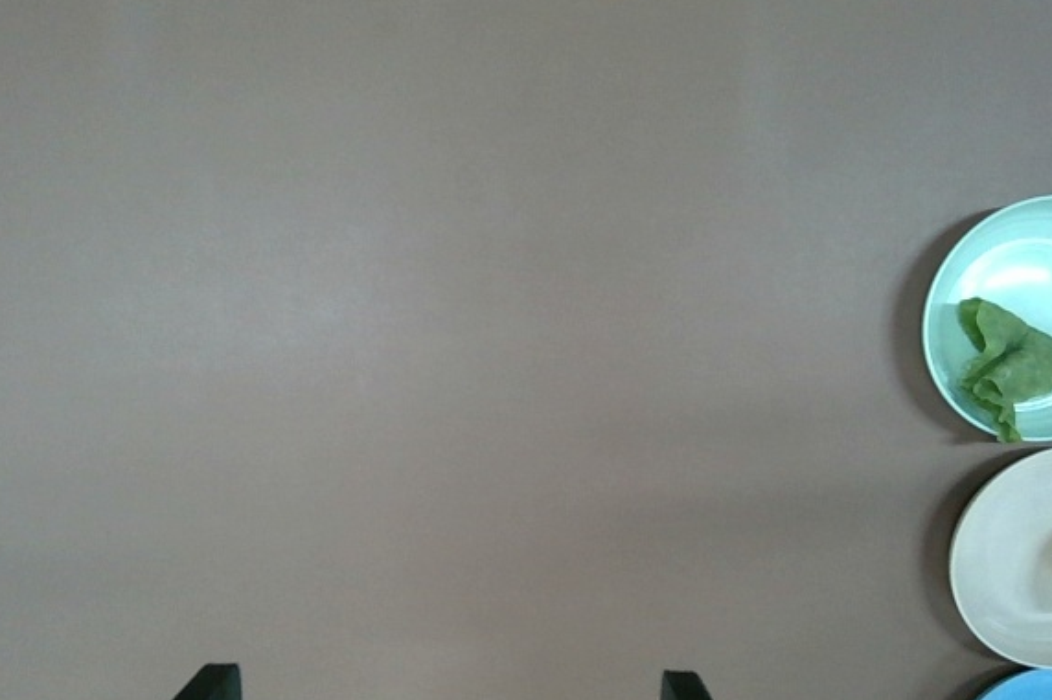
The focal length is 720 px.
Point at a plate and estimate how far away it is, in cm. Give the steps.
Position in the image: (1016, 533)
Endpoints: (1014, 463), (1014, 660)
Span in pixels = 660 − 463 = 197 px
True span ≈ 17.6 cm
Depth = focal length × true span ÷ span in pixels = 720 × 17.6 ÷ 197 = 64.3 cm
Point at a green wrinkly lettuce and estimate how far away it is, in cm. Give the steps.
Position in the image: (1019, 362)
Endpoints: (969, 395), (1028, 325)
Span in pixels = √((1028 − 969)² + (395 − 325)²) = 92 px
True span ≈ 7.3 cm
Depth = focal length × true span ÷ span in pixels = 720 × 7.3 ÷ 92 = 57.1 cm
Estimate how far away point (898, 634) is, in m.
0.637
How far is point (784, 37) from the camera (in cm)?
57.2
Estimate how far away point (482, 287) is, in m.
0.603
